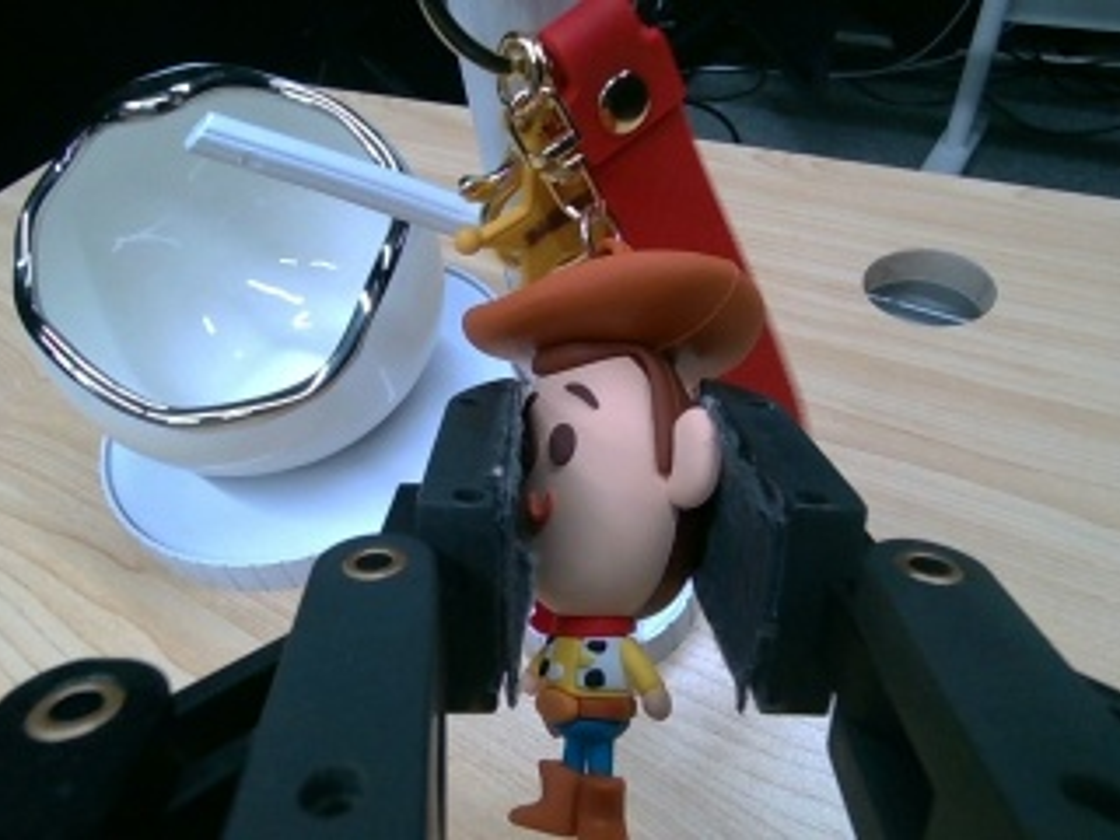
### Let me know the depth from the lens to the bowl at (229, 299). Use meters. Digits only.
0.294

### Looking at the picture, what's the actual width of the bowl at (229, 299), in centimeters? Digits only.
13.0

